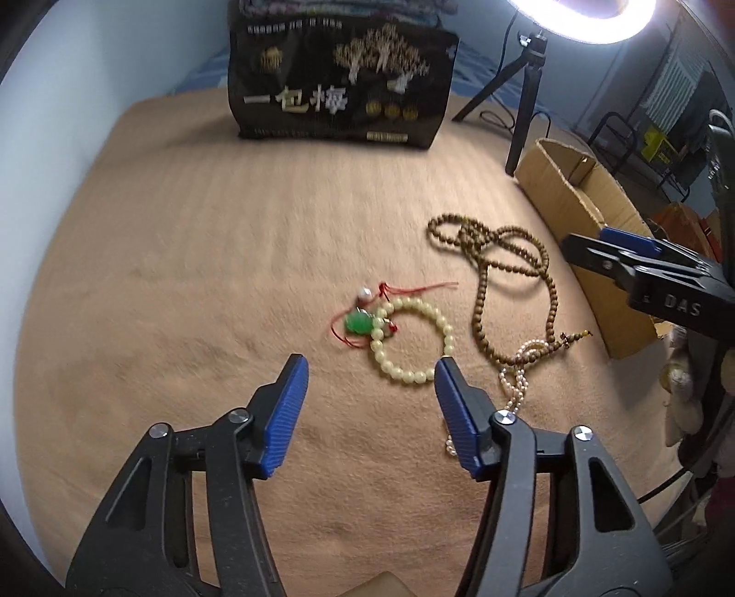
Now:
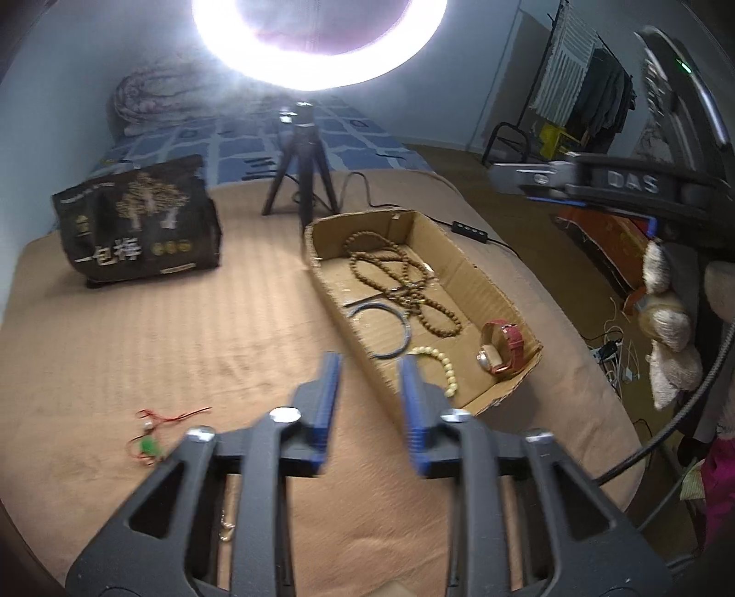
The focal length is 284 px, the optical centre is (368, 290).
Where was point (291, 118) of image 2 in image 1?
[527, 43]
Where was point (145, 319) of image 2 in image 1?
[348, 176]
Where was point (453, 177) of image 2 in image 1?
hidden
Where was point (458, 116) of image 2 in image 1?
[572, 95]
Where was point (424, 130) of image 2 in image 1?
[538, 99]
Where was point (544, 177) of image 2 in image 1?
moved
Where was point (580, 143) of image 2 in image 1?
[678, 155]
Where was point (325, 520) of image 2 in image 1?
[557, 422]
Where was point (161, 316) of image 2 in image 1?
[370, 177]
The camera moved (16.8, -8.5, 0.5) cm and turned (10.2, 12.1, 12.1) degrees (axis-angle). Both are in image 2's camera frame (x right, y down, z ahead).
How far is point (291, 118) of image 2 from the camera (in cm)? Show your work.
In image 1: (527, 43)
Lens distortion: too large to triangulate
Depth by eye: about 27.5 cm
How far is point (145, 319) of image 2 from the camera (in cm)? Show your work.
In image 1: (348, 176)
Lens distortion: too large to triangulate
Depth by eye: about 25.4 cm
